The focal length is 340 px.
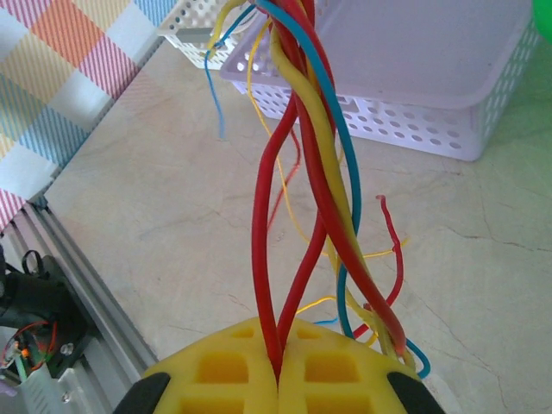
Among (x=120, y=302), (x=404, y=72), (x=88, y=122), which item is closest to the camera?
(x=404, y=72)

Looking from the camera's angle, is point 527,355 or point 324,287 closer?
point 527,355

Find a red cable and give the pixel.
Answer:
(261,259)

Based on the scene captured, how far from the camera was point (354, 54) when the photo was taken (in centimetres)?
38.0

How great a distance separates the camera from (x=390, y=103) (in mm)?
244

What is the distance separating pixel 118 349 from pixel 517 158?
0.407 m

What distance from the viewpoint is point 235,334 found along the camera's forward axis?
8.0 cm

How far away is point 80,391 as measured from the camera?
357 millimetres

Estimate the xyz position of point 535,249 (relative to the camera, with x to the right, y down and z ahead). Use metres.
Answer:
(0.170, 0.027, 0.217)

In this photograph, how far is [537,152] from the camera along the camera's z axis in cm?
24.2

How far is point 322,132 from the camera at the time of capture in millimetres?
68

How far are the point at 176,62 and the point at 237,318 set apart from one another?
1.606 ft

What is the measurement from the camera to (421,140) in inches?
10.57

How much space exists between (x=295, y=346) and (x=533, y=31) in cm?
26.9

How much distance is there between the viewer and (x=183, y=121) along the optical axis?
0.502 metres

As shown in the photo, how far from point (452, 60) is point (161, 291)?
0.369 m

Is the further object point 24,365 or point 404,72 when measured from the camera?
point 24,365

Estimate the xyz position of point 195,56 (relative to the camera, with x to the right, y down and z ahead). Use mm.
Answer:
(-115, -228, 507)
